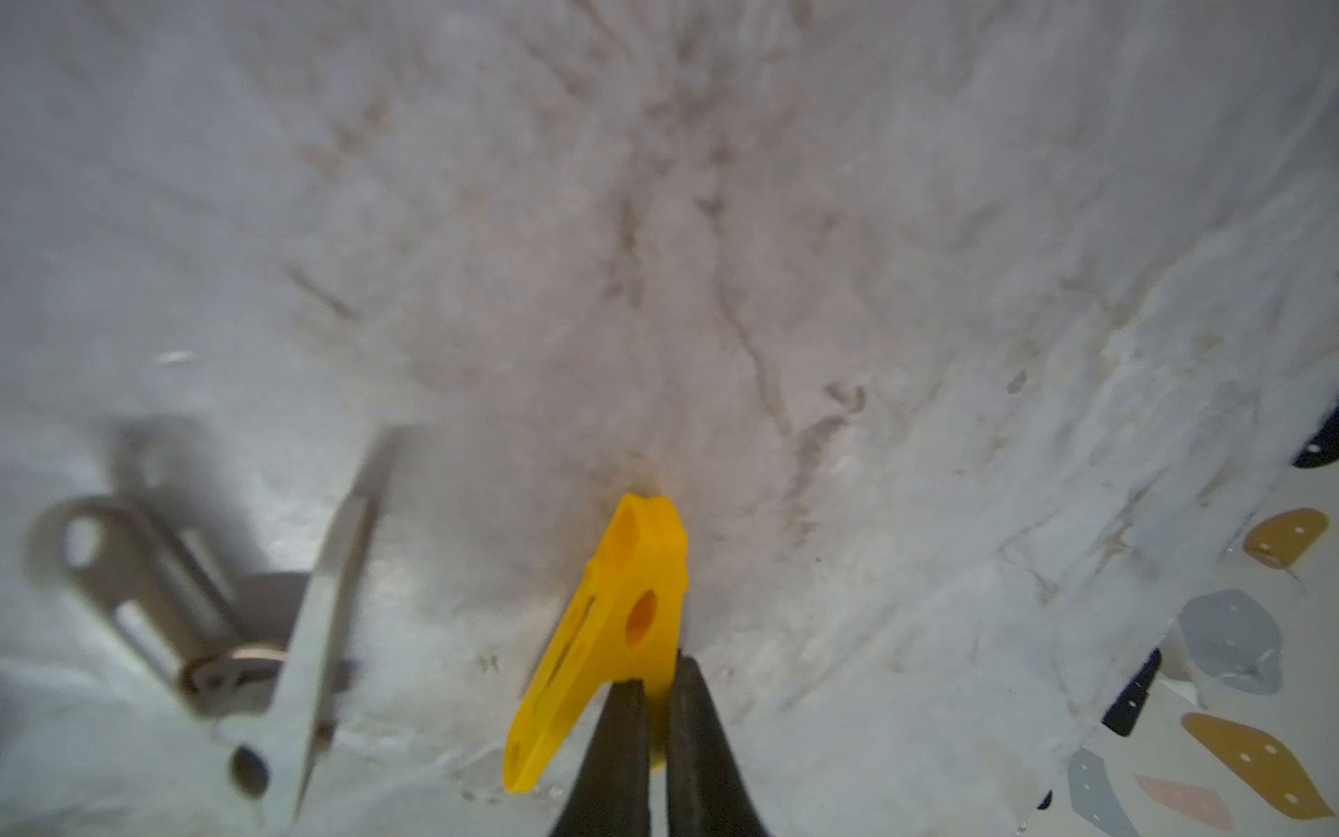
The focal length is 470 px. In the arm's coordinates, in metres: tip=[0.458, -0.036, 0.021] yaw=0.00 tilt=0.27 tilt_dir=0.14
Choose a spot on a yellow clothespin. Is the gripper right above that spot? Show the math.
Yellow clothespin: pixel (600, 637)
Going straight down, the gripper lands at: (657, 662)
Gap right in the picture ≈ -0.012 m
Gap up in the picture ≈ 0.023 m
Picture right, in the arm's axes = (cos(yaw), sin(yaw)) = (cos(0.00), sin(0.00)) = (1.000, 0.000)
Picture up, in the arm's axes = (-sin(yaw), cos(yaw)) = (0.000, 1.000)
Move = gap right · picture right + gap up · picture up = -0.012 · (1.000, 0.000) + 0.023 · (0.000, 1.000) = (-0.012, 0.023) m
New position = tip + move = (0.458, -0.036) + (-0.012, 0.023) = (0.446, -0.013) m
Length of the move = √((-0.012)² + 0.023²) = 0.026 m
Lined up (within 0.02 m)? 0.026 ≥ 0.02, so no
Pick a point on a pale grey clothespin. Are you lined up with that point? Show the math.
Pale grey clothespin: pixel (298, 651)
Going straight down, the gripper lands at: (657, 662)
Gap right in the picture ≈ -0.053 m
Gap up in the picture ≈ 0.032 m
Picture right, in the arm's axes = (cos(yaw), sin(yaw)) = (cos(0.00), sin(0.00)) = (1.000, 0.000)
Picture up, in the arm's axes = (-sin(yaw), cos(yaw)) = (0.000, 1.000)
Move = gap right · picture right + gap up · picture up = -0.053 · (1.000, 0.000) + 0.032 · (0.000, 1.000) = (-0.053, 0.032) m
New position = tip + move = (0.458, -0.036) + (-0.053, 0.032) = (0.405, -0.004) m
Length of the move = √((-0.053)² + 0.032²) = 0.062 m
Lined up (within 0.02 m)? 0.062 ≥ 0.02, so no
